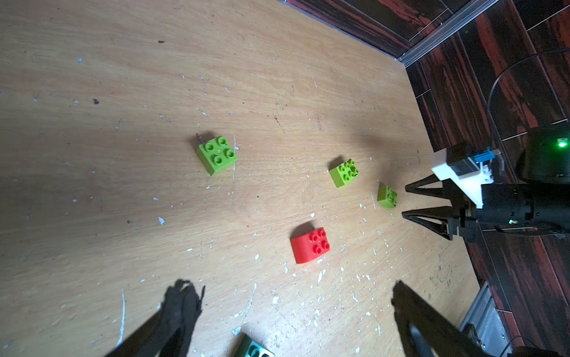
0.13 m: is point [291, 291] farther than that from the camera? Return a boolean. true
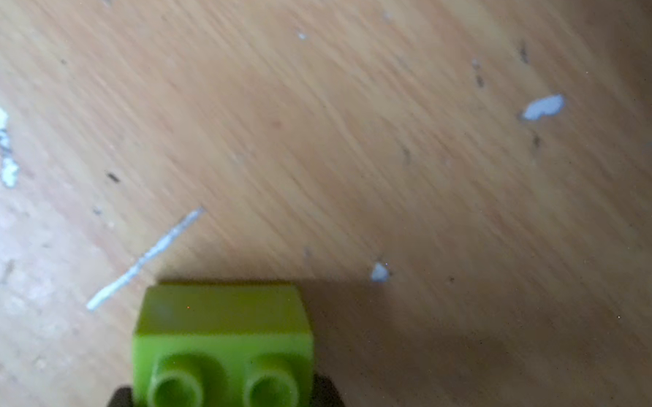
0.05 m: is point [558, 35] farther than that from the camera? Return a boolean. true
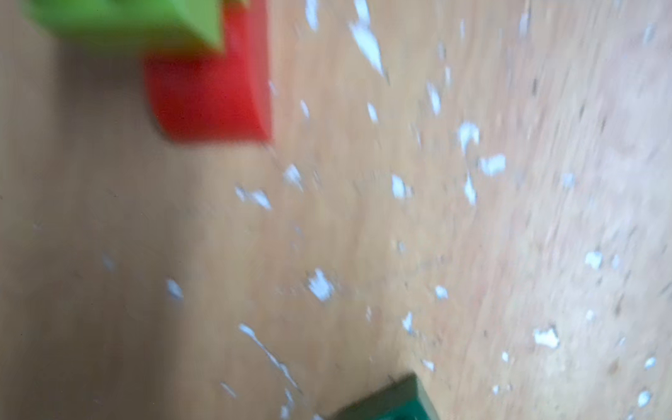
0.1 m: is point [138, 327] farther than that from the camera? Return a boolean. true
